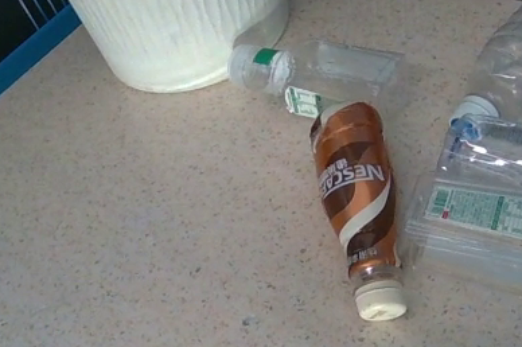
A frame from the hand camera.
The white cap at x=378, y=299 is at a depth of 13.5 inches.
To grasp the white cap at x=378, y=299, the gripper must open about 1.2 inches.
